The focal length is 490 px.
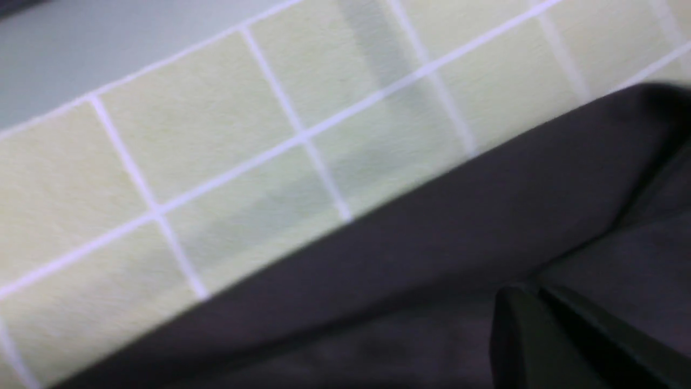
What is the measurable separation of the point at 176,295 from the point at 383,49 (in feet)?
0.31

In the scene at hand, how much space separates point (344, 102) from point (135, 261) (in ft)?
0.25

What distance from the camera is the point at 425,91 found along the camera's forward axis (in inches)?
6.11

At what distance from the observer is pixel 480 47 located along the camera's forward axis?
6.31 inches

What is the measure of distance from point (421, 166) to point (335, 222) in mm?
33

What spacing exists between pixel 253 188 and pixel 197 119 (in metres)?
0.03

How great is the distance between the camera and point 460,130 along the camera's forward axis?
0.16 metres

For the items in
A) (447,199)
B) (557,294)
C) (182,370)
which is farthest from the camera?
(447,199)

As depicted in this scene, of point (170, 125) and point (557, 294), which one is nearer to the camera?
point (557, 294)

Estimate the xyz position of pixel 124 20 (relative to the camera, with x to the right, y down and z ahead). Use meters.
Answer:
(-0.062, -0.050, 0.138)

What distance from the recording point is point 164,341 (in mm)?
130

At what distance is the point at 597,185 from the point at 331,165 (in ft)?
0.29

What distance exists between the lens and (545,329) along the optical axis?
9.7 centimetres

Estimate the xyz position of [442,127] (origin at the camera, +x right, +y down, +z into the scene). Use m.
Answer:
(0.030, -0.023, 0.156)

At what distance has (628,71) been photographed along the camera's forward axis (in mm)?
174

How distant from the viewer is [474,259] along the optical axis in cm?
15.3

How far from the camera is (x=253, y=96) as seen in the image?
0.14 m

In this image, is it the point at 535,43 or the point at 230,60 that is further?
the point at 535,43

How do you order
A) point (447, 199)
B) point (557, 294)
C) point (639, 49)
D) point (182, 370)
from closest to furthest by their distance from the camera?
point (557, 294)
point (182, 370)
point (447, 199)
point (639, 49)

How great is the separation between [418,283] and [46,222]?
0.343ft

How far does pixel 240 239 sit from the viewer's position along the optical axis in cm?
14.0

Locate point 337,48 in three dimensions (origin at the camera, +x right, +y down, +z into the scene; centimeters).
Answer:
(-0.3, -4.7, 15.0)
